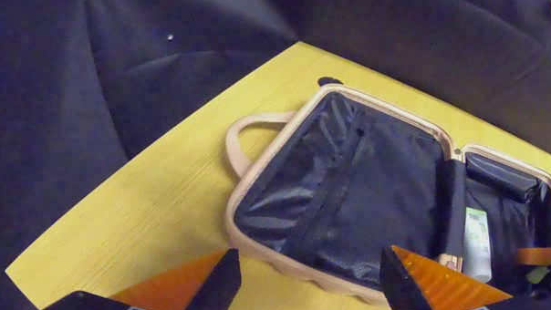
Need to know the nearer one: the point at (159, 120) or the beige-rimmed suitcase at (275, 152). The beige-rimmed suitcase at (275, 152).
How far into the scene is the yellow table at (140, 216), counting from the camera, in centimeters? 30.5 centimeters.
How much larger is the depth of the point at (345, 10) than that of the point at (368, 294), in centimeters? 21.5 centimeters.
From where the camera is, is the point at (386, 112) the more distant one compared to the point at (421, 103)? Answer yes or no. No.
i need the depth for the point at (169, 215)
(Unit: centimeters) 31.4 centimeters.
